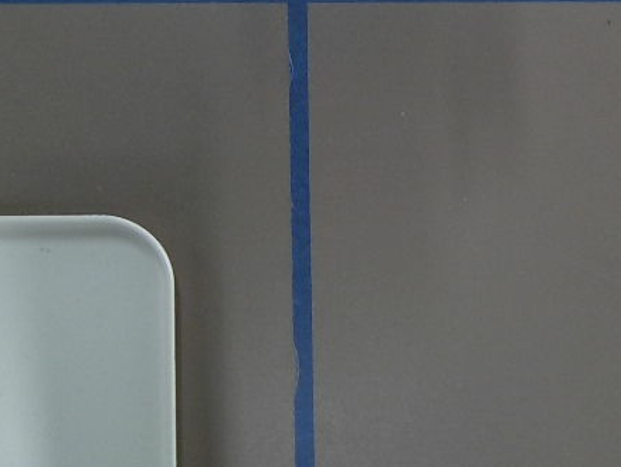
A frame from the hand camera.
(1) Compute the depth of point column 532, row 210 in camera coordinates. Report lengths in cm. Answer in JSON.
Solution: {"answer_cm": 33.8}
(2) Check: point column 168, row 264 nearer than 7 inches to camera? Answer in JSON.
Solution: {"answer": false}
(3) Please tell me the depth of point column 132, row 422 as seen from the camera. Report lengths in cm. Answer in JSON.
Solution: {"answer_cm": 34.4}
